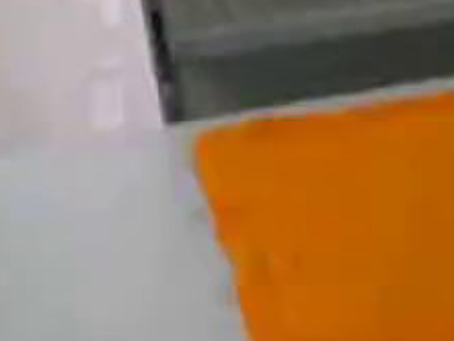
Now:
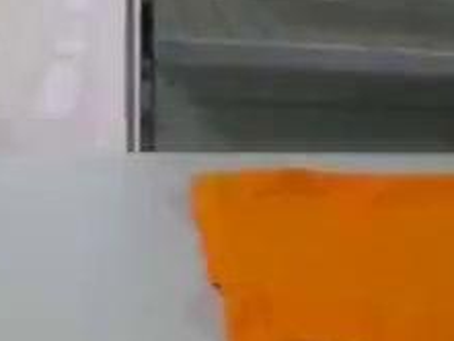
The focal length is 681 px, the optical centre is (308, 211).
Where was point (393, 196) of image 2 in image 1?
[348, 128]
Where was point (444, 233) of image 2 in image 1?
[385, 147]
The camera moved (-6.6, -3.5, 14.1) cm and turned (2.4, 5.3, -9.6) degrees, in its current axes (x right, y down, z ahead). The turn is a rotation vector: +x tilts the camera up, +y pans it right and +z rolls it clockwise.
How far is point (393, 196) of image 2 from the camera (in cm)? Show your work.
Match in image 1: (348, 128)
Lens distortion: small
Without the rotation = (348, 128) rotated by (-2.4, -5.3, 9.6) degrees = (296, 159)
Parallax in x = 296 − 393 = -97 px
Pixels from centre = 296 − 308 = -12 px
Depth = (focal length × move right − pixels from centre × move ahead) / parallax = (681 × (-6.6) − (-12) × 14.1) / (-97) = (-4494.6 − (-169.2)) / (-97) = -4325.4 / (-97) = 44.6 cm
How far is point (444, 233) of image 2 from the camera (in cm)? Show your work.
Match in image 1: (385, 147)
Lens distortion: small
Without the rotation = (385, 147) rotated by (-2.4, -5.3, 9.6) degrees = (329, 184)
Parallax in x = 329 − 444 = -115 px
Pixels from centre = 329 − 308 = 21 px
Depth = (focal length × move right − pixels from centre × move ahead) / parallax = (681 × (-6.6) − 21 × 14.1) / (-115) = (-4494.6 − 296.1) / (-115) = -4790.7 / (-115) = 41.7 cm
